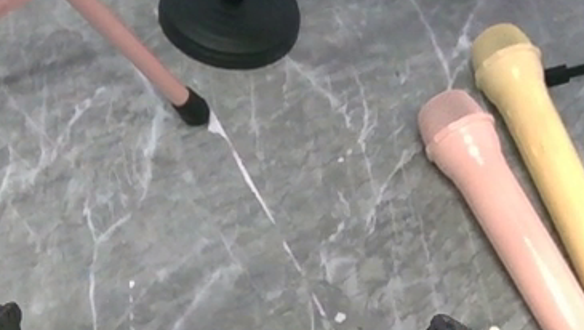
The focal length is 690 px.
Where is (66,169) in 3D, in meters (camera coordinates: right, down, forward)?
(-0.147, 0.003, 0.445)

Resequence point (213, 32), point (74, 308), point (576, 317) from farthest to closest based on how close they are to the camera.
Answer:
point (213, 32), point (576, 317), point (74, 308)

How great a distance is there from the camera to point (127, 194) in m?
0.44

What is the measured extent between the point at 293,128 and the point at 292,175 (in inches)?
1.63

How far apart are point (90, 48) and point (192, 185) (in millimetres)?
139

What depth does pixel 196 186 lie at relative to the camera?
0.46m

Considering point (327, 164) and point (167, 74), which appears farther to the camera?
point (327, 164)

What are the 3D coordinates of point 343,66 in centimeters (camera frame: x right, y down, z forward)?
(3.9, -7.5, 55.0)

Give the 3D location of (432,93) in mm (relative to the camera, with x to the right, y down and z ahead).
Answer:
(108, -54, 552)

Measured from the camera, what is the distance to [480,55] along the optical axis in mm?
545

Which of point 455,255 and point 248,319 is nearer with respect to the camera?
point 248,319

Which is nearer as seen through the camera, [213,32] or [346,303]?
[346,303]

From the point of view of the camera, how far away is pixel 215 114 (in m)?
0.50

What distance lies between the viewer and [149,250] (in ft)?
1.38

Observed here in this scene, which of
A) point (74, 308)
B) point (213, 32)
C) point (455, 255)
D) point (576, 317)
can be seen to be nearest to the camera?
point (74, 308)

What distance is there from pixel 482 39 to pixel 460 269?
19.2 centimetres

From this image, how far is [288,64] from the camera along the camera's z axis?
0.54 metres

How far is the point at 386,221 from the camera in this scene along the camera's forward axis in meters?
0.47

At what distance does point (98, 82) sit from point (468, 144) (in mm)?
260

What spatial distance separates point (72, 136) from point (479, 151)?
0.27m

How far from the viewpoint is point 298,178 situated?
478mm

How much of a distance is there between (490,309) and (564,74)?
226mm

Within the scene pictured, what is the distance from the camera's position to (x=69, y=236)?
415mm
